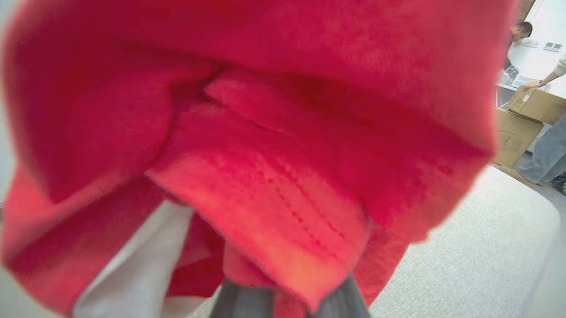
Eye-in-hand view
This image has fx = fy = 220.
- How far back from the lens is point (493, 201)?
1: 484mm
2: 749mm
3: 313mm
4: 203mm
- 1
